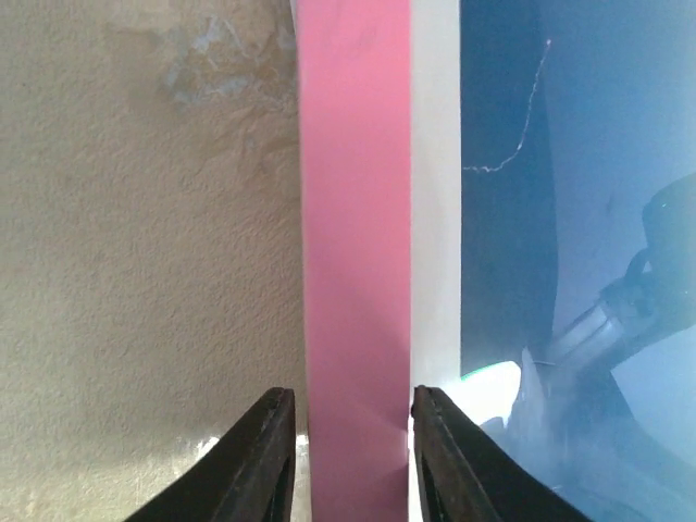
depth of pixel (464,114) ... 10 centimeters.
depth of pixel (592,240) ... 11 centimeters.
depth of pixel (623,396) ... 12 centimeters.
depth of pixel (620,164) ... 11 centimeters.
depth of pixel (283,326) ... 10 centimeters.
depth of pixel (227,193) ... 10 centimeters.
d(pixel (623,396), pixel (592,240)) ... 5 centimeters.
